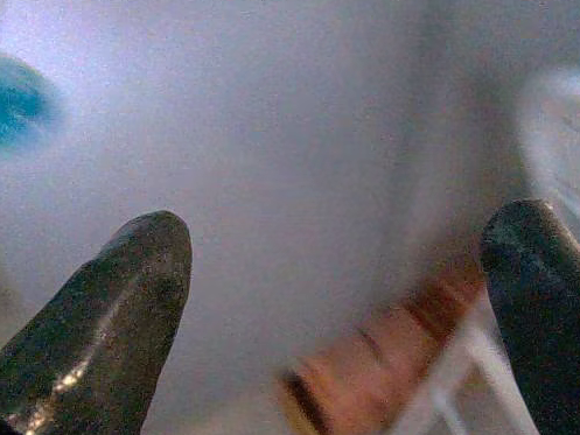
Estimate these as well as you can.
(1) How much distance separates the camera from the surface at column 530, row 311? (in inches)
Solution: Close to 3.2 in.
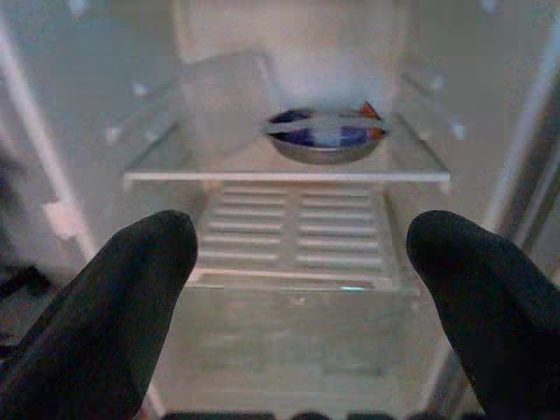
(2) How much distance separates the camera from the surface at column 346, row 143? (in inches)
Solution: Close to 15.8 in.
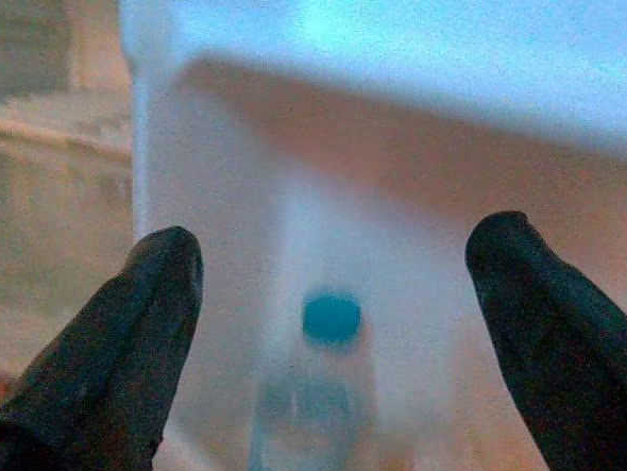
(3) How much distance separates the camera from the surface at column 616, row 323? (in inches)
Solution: Close to 2.5 in.
